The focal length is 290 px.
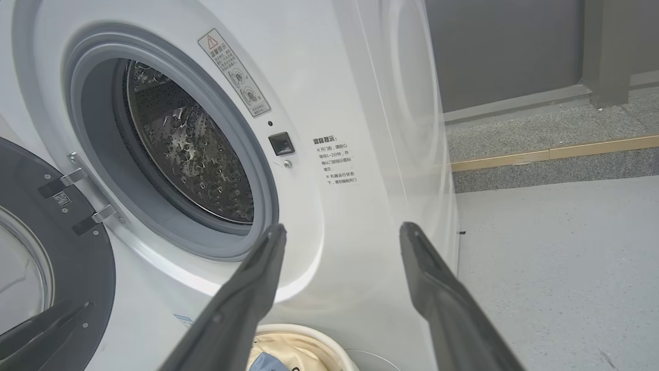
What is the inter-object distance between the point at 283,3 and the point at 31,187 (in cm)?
47.3

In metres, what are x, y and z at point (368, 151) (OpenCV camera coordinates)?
(0.033, -0.029, 0.241)

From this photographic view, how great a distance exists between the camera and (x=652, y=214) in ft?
1.990

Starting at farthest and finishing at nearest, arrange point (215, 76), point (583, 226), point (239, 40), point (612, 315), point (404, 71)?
point (583, 226)
point (612, 315)
point (404, 71)
point (215, 76)
point (239, 40)

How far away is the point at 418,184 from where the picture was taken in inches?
14.12

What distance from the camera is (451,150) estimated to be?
0.945m

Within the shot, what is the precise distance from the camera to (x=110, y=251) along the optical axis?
504 mm

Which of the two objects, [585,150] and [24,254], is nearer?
[24,254]

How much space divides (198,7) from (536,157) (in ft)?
2.936

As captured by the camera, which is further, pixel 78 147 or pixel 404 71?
pixel 78 147

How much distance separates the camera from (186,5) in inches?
9.70

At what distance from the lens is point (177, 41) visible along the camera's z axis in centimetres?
27.3

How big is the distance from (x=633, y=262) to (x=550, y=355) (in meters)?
0.291

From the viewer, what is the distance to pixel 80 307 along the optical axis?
0.454 metres

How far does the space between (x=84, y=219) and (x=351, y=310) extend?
452mm

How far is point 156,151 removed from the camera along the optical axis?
53.0 centimetres

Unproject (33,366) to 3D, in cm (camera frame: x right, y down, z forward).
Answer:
(-41.3, 25.2, 38.5)

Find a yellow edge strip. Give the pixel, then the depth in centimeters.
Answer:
(583, 147), 73.0 centimeters
